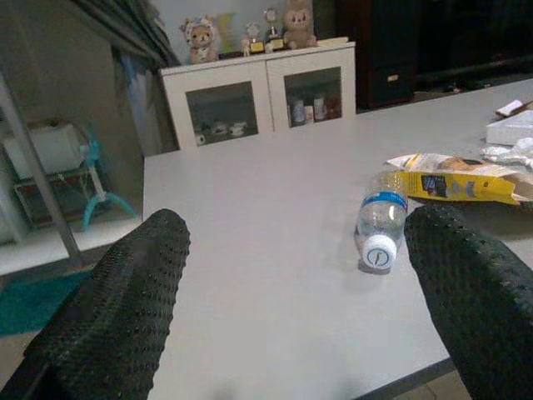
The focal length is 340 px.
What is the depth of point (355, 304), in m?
0.292
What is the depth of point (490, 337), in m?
0.064
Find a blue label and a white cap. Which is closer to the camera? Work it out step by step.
Blue label: pixel (384, 196), depth ≈ 35.9 cm
White cap: pixel (380, 249), depth ≈ 30.3 cm
Depths: 30.3 < 35.9
Closer: white cap
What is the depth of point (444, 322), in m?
0.082
